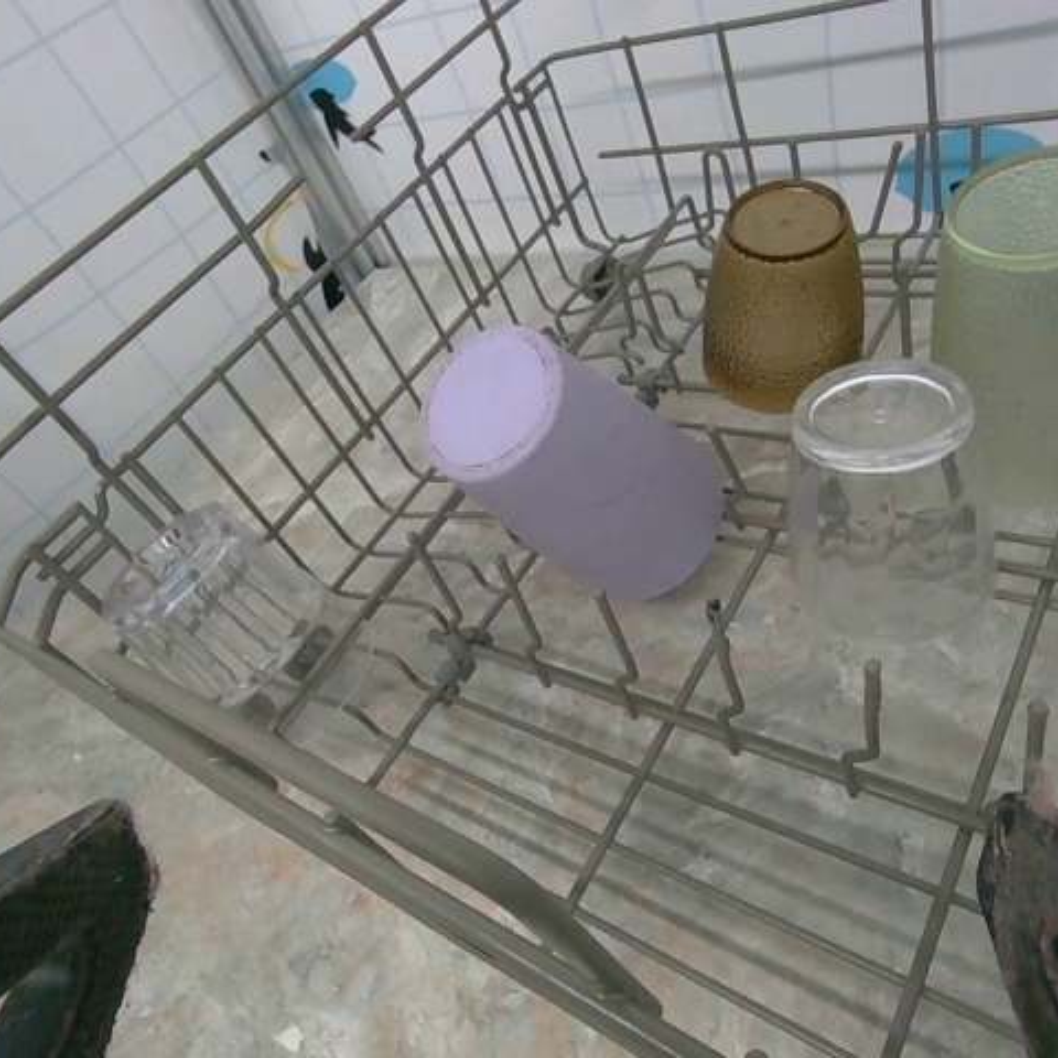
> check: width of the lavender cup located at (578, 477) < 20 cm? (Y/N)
Y
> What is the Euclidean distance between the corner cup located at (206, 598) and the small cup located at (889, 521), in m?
0.261
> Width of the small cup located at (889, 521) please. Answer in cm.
6.3
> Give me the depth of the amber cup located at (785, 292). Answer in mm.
346
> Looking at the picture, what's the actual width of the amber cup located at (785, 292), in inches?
2.5
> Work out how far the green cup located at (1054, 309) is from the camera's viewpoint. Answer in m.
0.270
